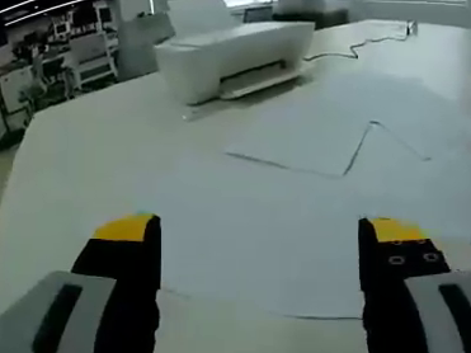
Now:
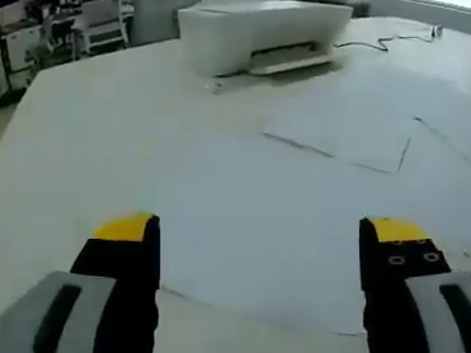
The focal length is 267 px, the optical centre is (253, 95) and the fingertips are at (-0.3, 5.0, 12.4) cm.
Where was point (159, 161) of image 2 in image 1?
[142, 184]
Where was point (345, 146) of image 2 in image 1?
[300, 157]
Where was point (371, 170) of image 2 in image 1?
[320, 176]
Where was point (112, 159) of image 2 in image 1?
[105, 185]
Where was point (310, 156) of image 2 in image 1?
[269, 170]
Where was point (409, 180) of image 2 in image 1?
[360, 183]
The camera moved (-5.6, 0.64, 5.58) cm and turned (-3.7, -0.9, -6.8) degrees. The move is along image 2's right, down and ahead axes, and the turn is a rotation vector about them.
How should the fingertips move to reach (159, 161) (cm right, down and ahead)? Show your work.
Match in image 1: (142, 184)
Lens distortion: too large to triangulate
Depth ≈ 31.2 cm
Right of the camera ≈ -11.8 cm
Down from the camera ≈ 8.3 cm
From the fingertips = (right, down, depth) - fingertips = (-11.8, 8.3, 31.2) - (-0.3, 5.0, 12.4) = (-11.5, 3.3, 18.8) cm
Between the fingers? no
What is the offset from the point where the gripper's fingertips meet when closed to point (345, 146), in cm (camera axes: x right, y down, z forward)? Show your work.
Match in image 1: (300, 157)
Lens distortion: too large to triangulate
Depth ≈ 33.4 cm
Right of the camera ≈ 12.2 cm
Down from the camera ≈ 6.7 cm
From the fingertips = (right, down, depth) - fingertips = (12.2, 6.7, 33.4) - (-0.3, 5.0, 12.4) = (12.5, 1.7, 21.0) cm
Between the fingers? no
